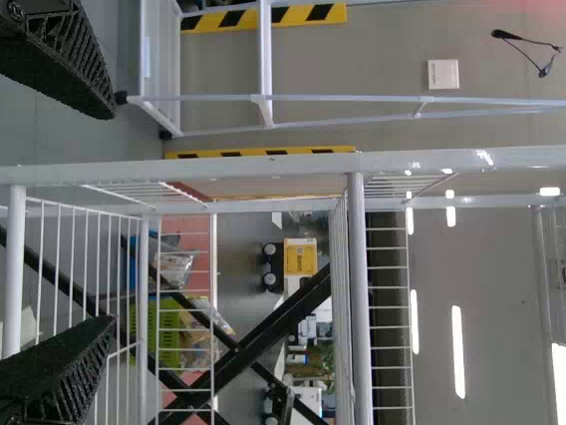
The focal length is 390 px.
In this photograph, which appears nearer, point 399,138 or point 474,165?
point 474,165

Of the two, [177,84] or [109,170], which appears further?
[177,84]

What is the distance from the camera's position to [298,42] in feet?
5.45

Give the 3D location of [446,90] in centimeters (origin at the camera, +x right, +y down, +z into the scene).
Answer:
(65.2, -48.7, 157.5)

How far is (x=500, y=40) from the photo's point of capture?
1.59 m

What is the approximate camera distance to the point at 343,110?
5.238ft

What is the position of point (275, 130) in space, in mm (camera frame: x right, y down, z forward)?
(-31, -338, 1613)

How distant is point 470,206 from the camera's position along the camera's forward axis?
527 mm

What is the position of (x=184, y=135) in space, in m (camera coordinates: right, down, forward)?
(-0.412, -0.324, 1.635)

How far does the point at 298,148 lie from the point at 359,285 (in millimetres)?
1344

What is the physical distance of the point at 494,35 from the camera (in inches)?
62.84

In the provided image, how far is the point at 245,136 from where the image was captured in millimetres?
1624

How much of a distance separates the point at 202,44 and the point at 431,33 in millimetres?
964

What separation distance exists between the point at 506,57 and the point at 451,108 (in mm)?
301

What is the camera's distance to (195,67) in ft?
5.55

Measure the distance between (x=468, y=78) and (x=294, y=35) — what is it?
2.400 ft

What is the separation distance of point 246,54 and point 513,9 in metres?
1.10

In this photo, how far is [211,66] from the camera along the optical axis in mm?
1683

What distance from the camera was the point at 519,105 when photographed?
1.54 m

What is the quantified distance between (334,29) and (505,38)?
68.4 centimetres
